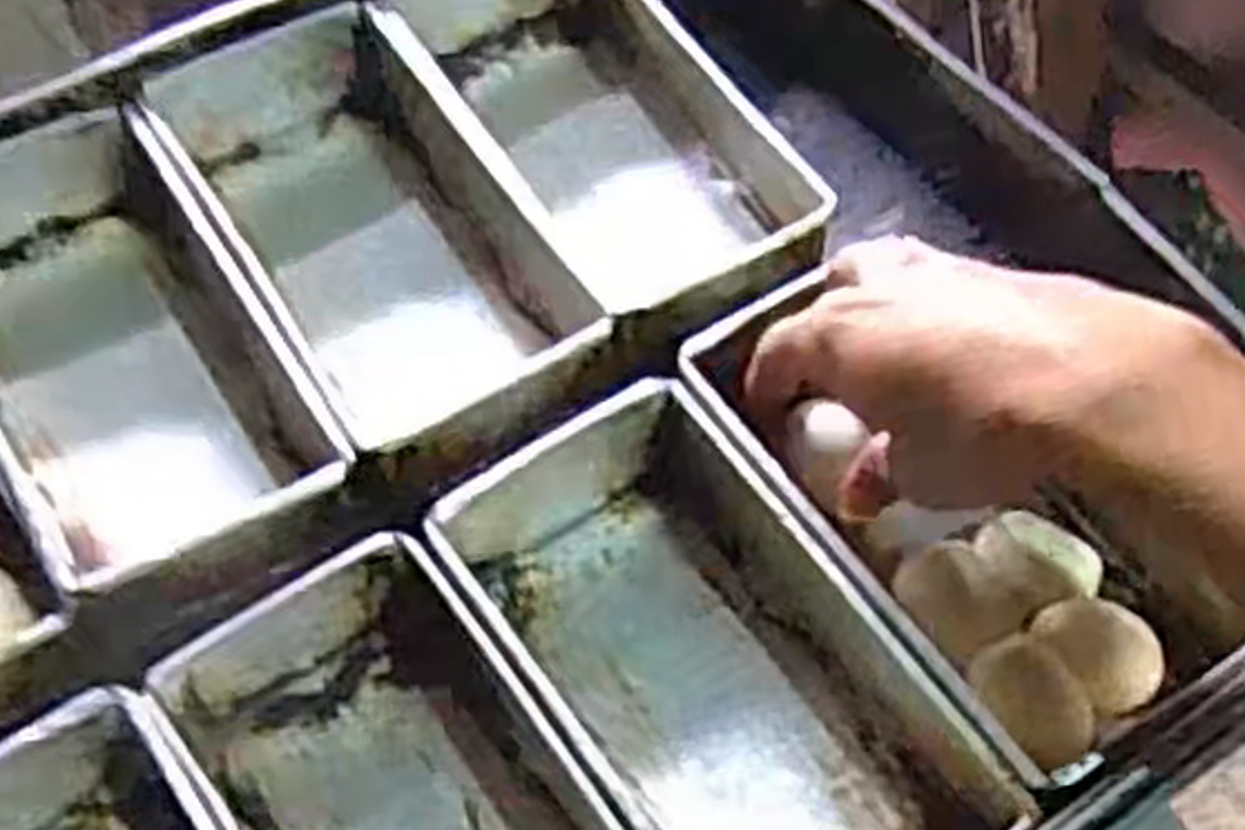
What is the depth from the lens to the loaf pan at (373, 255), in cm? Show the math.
Edges: (259, 32), (502, 428)
Actual size across the view ≈ 17.5 cm
Size in the image = √((502 − 259)² + (428 − 32)²) = 465 px
Focal length ≈ 1560 px
Depth = focal length × actual size ÷ size in the image = 1560 × 17.5 ÷ 465 = 58.7 cm
